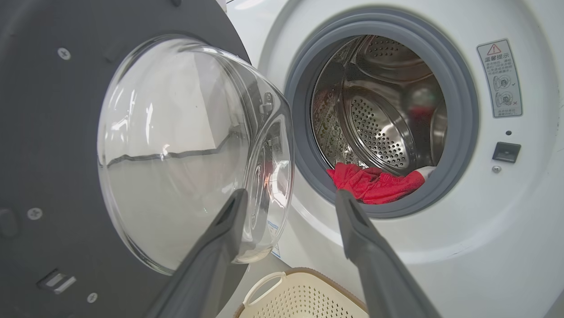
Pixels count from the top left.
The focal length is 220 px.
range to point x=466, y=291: 12 in
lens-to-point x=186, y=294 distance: 2 in
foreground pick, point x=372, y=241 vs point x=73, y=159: point x=372, y=241
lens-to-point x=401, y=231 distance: 14 in
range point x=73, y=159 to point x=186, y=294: 6 in
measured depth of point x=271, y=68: 19 in
